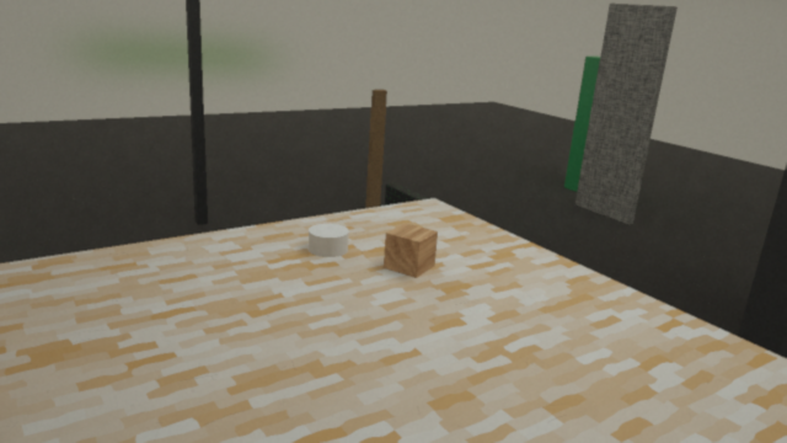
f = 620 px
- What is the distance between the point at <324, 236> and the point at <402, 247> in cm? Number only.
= 10.7
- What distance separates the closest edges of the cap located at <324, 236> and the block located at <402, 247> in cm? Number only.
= 6.3
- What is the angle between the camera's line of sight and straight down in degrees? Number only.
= 71
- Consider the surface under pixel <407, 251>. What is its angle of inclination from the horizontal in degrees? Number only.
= 90
